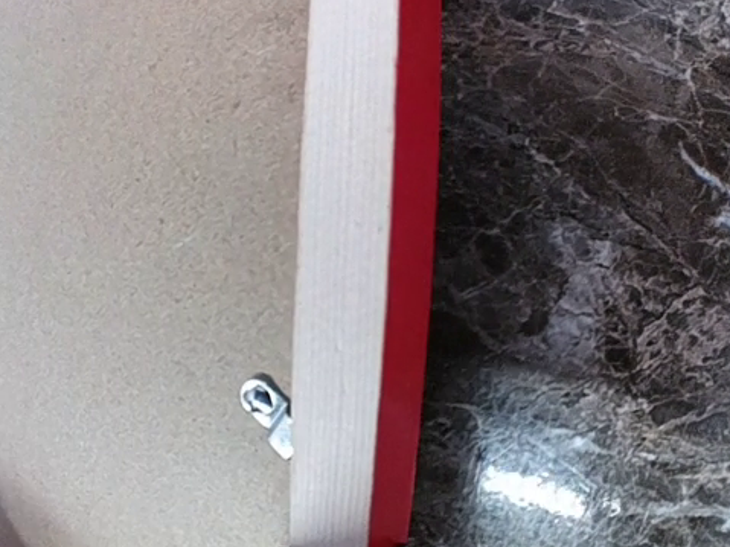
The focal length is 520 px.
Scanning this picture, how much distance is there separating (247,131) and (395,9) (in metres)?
0.05

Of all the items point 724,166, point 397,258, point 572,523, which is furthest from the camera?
point 572,523

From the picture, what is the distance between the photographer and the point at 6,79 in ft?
0.49

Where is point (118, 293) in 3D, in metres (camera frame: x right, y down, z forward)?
(-0.066, 0.005, 0.128)

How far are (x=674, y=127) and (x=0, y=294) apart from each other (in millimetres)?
208

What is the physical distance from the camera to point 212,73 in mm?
116

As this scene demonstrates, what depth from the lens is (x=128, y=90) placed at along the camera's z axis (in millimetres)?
125

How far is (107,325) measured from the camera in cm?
13.0

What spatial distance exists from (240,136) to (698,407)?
130 millimetres

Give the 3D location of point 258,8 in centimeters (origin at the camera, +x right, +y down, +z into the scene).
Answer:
(-2.4, -6.3, 11.1)

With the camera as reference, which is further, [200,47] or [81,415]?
[81,415]

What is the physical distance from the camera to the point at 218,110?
11.5 cm

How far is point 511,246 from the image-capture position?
0.411 feet

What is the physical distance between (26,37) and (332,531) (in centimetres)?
18.4

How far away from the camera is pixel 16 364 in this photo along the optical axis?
0.15 meters

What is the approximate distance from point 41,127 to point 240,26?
7.9 centimetres

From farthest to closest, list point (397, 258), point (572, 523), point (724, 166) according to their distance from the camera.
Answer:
point (572, 523)
point (724, 166)
point (397, 258)

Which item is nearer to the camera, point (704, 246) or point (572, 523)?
point (704, 246)

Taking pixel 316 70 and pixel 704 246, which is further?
pixel 704 246

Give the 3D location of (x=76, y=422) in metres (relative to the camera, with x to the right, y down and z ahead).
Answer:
(-0.088, 0.045, 0.138)

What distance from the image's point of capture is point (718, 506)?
0.363 ft

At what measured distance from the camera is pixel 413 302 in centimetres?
8.0

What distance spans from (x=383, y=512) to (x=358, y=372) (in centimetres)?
2.4
